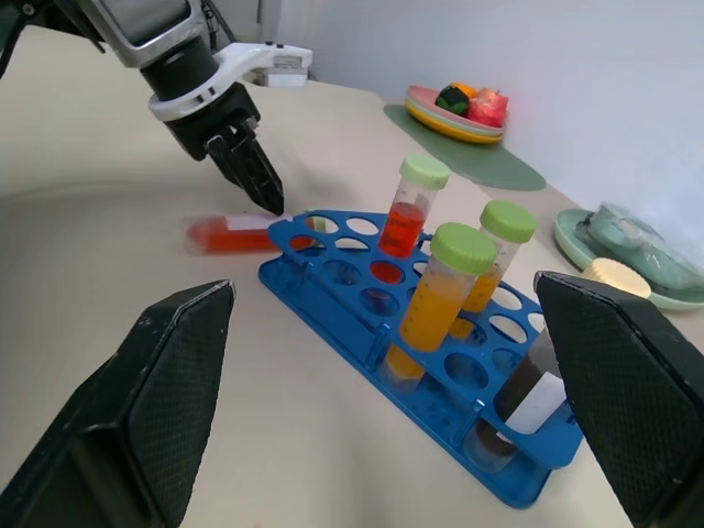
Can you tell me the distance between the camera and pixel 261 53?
0.31m

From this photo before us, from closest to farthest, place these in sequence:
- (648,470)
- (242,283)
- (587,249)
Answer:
(648,470) → (242,283) → (587,249)

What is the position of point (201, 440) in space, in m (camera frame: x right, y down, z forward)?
(-0.026, 0.032, 0.079)

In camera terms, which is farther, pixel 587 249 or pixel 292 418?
pixel 587 249

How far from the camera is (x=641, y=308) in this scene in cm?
7.3

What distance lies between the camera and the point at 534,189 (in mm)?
687

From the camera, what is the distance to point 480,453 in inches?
9.98

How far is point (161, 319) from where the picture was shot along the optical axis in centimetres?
7.2

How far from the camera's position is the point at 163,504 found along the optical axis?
0.06 meters

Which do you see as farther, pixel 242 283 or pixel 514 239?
pixel 242 283

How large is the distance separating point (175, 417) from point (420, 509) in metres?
0.21

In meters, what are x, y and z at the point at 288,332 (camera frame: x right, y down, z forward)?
(-0.041, 0.049, 0.309)

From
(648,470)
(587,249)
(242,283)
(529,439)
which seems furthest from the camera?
(587,249)

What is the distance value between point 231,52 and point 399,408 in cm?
27.1

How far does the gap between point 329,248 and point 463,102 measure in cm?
55.5

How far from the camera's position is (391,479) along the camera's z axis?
24.1 centimetres

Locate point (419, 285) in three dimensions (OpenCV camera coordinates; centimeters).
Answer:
(4.2, 1.3, 25.1)

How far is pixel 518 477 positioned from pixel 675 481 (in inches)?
8.85

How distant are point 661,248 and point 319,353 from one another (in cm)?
39.8

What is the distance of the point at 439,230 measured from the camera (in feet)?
0.76

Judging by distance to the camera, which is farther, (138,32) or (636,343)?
(138,32)

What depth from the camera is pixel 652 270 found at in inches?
18.34

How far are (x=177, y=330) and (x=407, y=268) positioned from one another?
267mm
